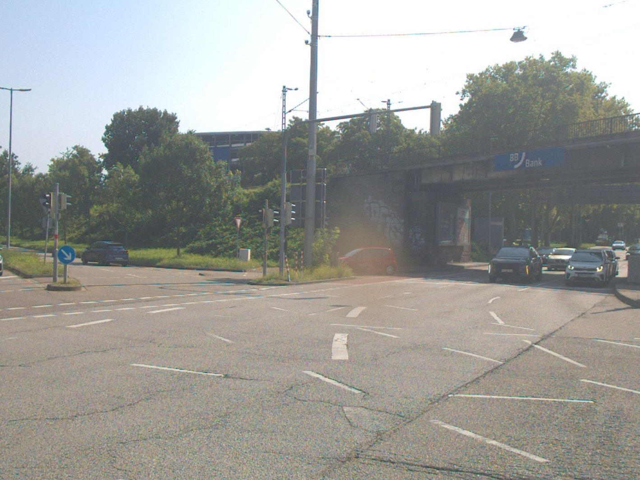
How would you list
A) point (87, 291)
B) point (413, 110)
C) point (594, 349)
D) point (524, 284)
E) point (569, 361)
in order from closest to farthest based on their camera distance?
1. point (569, 361)
2. point (594, 349)
3. point (87, 291)
4. point (413, 110)
5. point (524, 284)

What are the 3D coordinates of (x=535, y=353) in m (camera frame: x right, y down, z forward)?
(3.39, 1.70, 11.70)

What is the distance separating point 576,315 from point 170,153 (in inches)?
1401

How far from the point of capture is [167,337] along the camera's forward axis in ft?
41.4

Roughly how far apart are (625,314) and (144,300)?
12843 millimetres

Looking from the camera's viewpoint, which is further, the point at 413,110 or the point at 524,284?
the point at 524,284

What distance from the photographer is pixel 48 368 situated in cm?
968

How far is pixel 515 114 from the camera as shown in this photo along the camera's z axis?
71520 mm

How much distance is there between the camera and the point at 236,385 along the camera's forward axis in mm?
8492

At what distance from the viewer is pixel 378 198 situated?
2061 inches

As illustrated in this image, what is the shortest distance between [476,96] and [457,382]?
65.9 m

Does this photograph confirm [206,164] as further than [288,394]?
Yes

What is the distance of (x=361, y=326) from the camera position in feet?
48.4

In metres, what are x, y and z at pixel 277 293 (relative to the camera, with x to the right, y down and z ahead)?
(-1.42, 1.70, 24.18)

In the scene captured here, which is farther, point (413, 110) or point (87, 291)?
point (413, 110)

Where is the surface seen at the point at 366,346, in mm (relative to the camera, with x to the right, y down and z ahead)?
(759, 1655, 11937)

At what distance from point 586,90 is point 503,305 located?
57.1 m

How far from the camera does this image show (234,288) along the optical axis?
26438 mm

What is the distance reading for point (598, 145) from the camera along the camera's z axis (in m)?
35.7

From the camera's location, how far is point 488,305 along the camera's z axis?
2122 cm

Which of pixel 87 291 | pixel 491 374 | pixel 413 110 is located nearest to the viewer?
pixel 491 374

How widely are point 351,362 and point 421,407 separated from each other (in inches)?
108

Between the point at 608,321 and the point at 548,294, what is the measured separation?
348 inches
